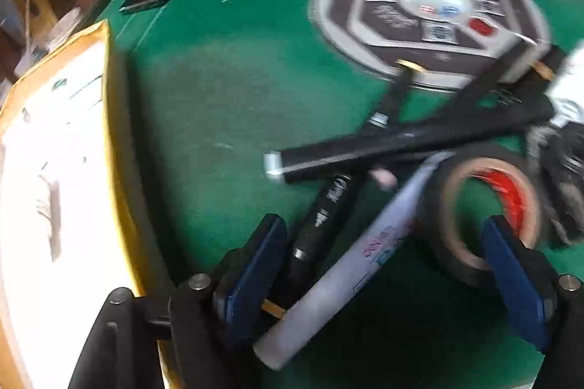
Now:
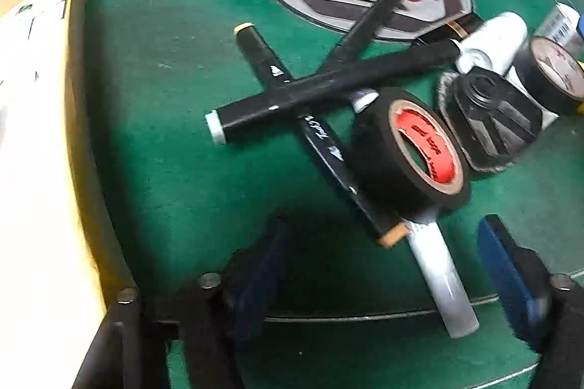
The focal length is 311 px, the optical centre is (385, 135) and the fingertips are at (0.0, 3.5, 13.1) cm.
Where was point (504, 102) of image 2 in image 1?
out of view
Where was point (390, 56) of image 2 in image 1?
[479, 114]
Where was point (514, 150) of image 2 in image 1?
out of view
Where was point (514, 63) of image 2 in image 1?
out of view
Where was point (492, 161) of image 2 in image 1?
out of view
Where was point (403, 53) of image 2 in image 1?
[493, 111]
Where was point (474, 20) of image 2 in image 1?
[555, 52]
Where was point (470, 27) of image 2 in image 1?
[553, 61]
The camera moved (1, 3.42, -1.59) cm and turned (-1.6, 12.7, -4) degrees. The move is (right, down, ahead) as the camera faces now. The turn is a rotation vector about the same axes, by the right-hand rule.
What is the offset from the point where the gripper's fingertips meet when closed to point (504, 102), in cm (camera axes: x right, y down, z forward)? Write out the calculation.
Same point in image 1: out of view, so can't triangulate
Depth by eye: about 16.8 cm
Right of the camera: about 6.8 cm
Down from the camera: about -1.9 cm
From the fingertips = (right, down, depth) - fingertips = (6.8, -1.9, 16.8) - (0.0, 3.5, 13.1) = (6.8, -5.4, 3.7) cm
Between the fingers? no
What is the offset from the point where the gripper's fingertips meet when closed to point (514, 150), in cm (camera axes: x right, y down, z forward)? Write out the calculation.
Same point in image 1: out of view, so can't triangulate
Depth by eye: about 15.7 cm
Right of the camera: about 7.0 cm
Down from the camera: about 0.8 cm
From the fingertips = (right, down, depth) - fingertips = (7.0, 0.8, 15.7) - (0.0, 3.5, 13.1) = (7.0, -2.7, 2.6) cm
Between the fingers? no
